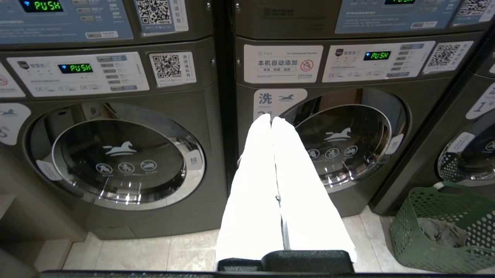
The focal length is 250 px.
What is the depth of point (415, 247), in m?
1.077
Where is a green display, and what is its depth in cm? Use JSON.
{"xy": [69, 68], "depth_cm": 59.1}
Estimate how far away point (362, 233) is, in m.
1.304
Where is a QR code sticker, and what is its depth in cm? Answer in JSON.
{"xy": [157, 14], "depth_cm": 53.7}
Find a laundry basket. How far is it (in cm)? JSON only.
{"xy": [463, 209], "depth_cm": 117.9}
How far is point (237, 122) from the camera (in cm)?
82.7
